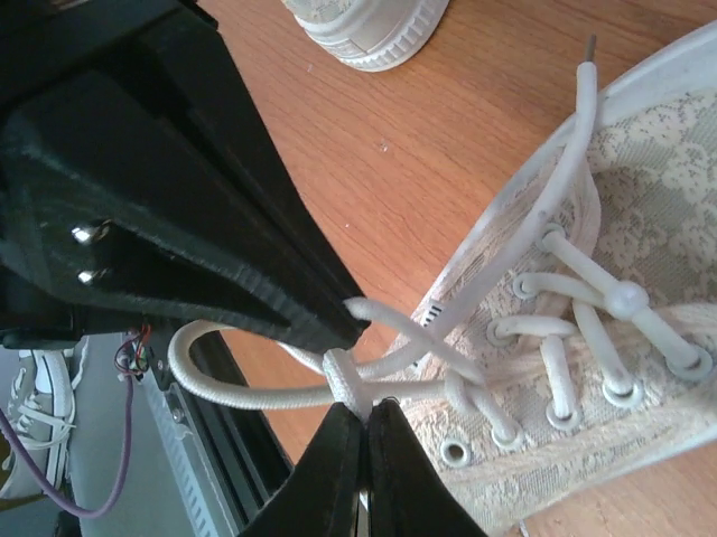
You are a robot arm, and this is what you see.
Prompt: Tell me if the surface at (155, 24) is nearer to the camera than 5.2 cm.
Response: No

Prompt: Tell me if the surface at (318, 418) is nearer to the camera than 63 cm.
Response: Yes

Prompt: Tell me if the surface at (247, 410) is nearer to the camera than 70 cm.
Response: Yes

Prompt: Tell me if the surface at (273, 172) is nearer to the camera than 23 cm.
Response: Yes

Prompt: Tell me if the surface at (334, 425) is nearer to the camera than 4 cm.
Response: No

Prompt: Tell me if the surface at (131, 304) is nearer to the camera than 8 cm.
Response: No

